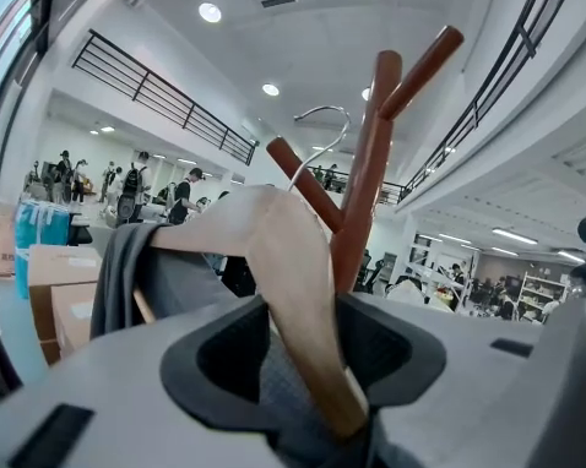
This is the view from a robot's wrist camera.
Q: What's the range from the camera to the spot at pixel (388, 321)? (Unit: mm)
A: Looks like 64 mm.
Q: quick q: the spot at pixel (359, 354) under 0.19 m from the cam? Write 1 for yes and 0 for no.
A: 1
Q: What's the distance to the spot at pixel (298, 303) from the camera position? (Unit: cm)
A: 9.1 cm, roughly.
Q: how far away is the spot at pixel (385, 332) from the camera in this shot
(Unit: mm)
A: Roughly 62 mm.
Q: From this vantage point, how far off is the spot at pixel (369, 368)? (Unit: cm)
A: Roughly 7.1 cm from the viewpoint.
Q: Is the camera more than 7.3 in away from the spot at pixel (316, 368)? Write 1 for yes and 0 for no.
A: 0
